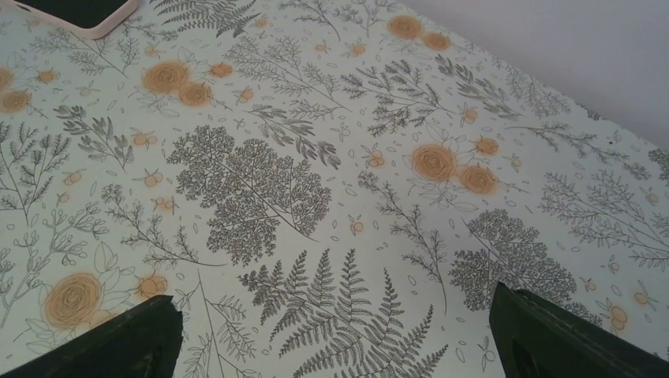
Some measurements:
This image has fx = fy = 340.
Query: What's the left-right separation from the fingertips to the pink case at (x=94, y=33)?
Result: Left: 11 in
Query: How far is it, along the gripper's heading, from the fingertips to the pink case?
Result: 13 in
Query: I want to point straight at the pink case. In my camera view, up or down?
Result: Up
